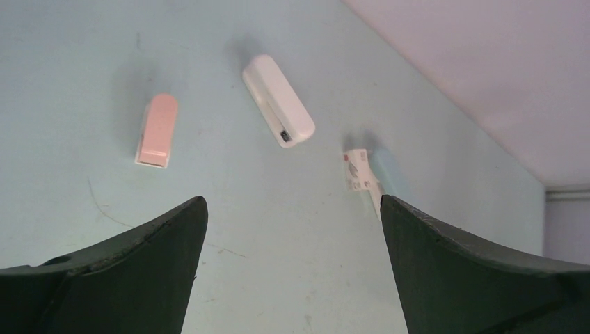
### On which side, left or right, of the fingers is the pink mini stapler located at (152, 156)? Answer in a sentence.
Measured against the claw, the pink mini stapler lies left.

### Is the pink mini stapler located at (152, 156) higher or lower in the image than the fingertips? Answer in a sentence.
In the image, the pink mini stapler located at (152, 156) appears higher than the fingertips.

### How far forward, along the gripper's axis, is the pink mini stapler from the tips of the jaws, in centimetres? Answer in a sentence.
Along where the gripper points, the separation between its tips and the pink mini stapler is 9.4cm.

